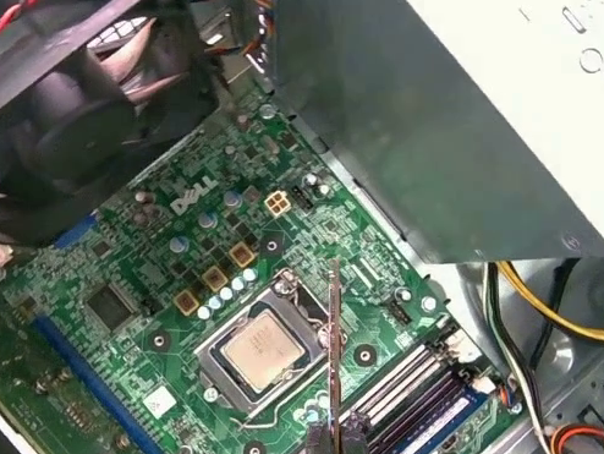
Relative to the camera, point (493, 350) sits at a depth of 26 centimetres.
The distance from the camera to point (146, 355) is 24 centimetres.
Point (492, 269) appears at a camera distance of 25 centimetres.
Measured from the camera, point (175, 425) is 24 centimetres away.
The depth of point (363, 331) is 25 centimetres.
